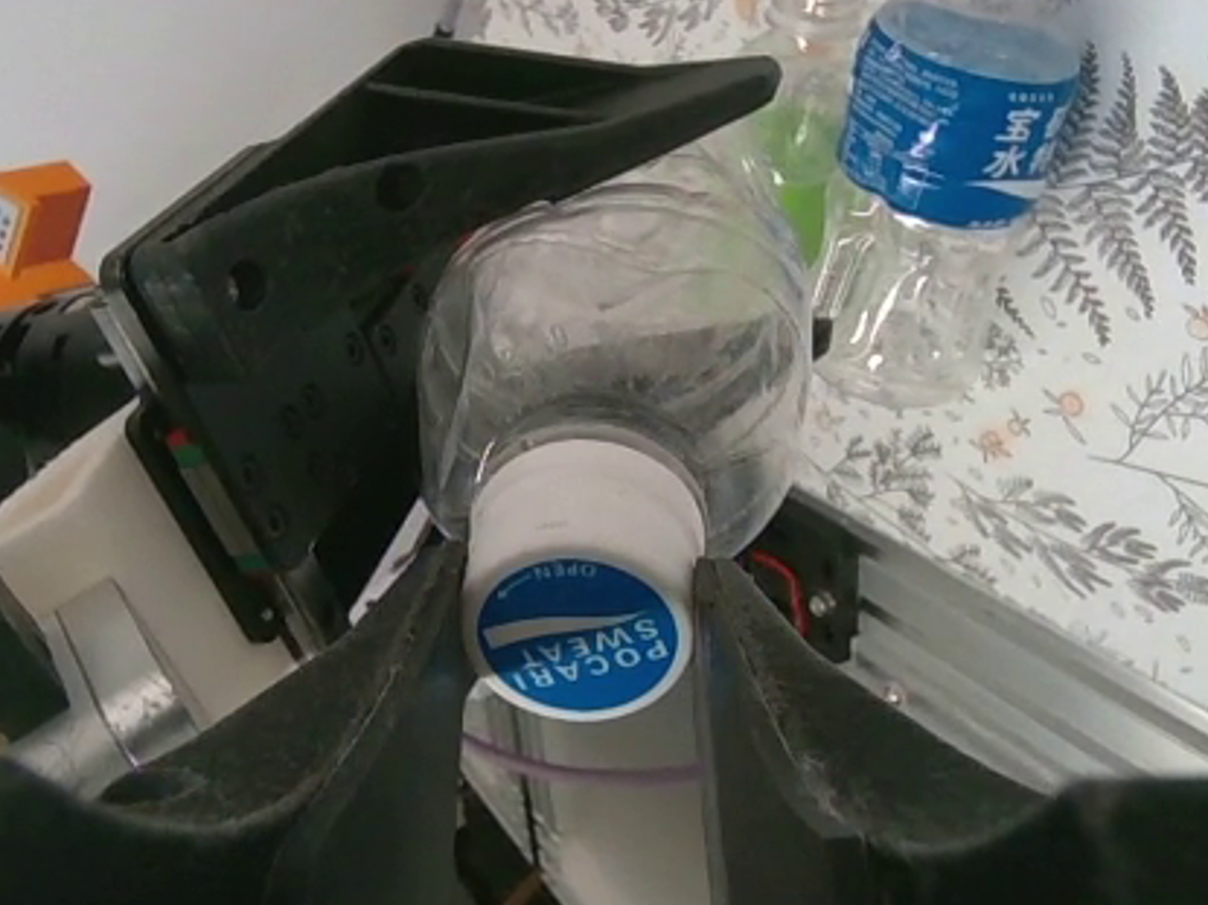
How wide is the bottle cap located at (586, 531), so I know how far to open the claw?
26 mm
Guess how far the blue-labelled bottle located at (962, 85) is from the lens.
313 mm
